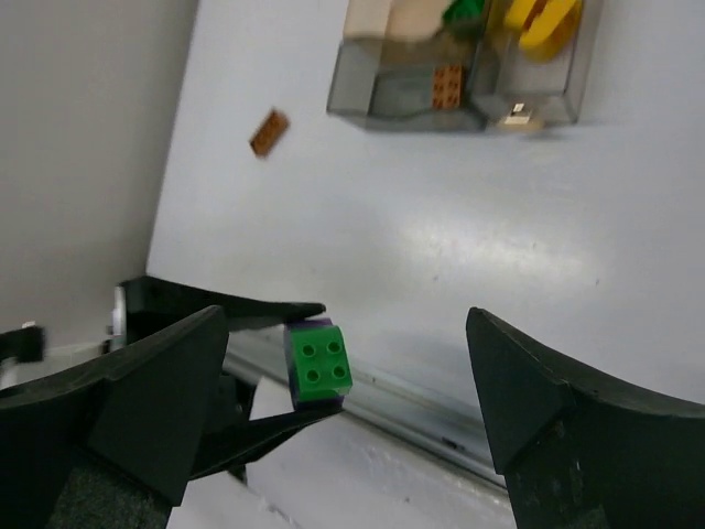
Q: Would the lens need a longer focus distance for the orange-brown brick seen at (446, 76) than for the green lego seen at (320, 357)?
A: Yes.
Q: If someone said the green lego seen at (320, 357) is to the right of the orange-brown brick seen at (446, 76) in this photo, would they be wrong?
A: Yes.
Q: Suppose the robot spins its wrist half a turn around the camera's viewing axis. Would the green lego seen at (320, 357) then appear left or right of the orange-brown brick seen at (446, 76)?
A: Right.
